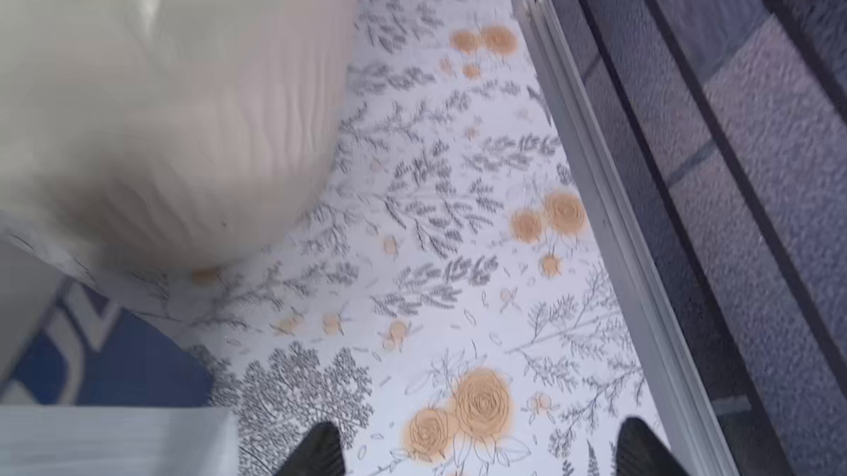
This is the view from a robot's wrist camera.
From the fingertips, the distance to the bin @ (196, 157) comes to 0.188 metres.
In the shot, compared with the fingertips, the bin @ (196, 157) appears higher.
